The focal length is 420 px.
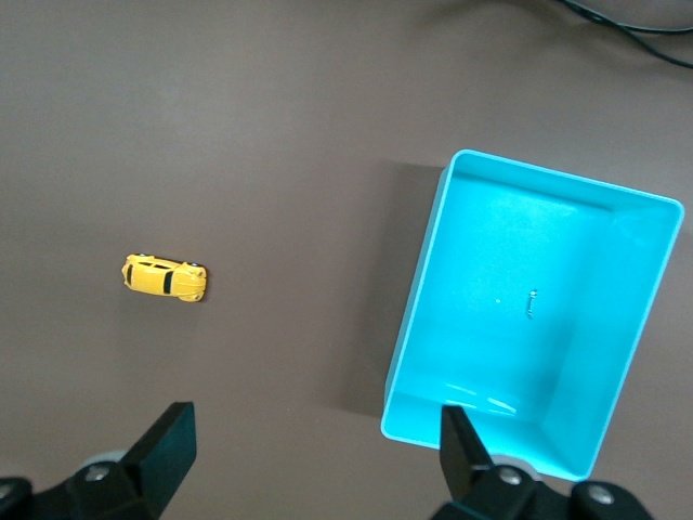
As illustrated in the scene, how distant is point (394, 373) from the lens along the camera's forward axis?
471 millimetres

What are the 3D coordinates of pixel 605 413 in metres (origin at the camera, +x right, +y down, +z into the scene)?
(0.286, 0.169, 0.462)

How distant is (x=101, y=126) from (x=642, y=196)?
0.63 meters

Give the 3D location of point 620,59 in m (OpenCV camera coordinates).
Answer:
(0.326, -0.243, 0.497)

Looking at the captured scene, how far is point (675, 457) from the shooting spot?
0.56 meters

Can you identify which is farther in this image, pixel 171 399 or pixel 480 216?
pixel 171 399

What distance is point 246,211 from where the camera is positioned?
0.54 metres

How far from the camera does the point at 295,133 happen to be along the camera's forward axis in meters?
0.52

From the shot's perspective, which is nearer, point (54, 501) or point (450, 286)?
point (54, 501)

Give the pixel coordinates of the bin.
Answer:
[417,314]

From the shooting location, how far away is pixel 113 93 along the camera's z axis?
519 millimetres

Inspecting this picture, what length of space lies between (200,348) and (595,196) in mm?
525

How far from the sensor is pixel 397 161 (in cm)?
52.1

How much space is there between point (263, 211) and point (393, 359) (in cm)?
25.0

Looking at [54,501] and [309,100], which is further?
[309,100]

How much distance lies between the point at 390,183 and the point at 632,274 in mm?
299

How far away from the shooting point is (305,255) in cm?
54.1

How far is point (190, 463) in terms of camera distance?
0.469 ft
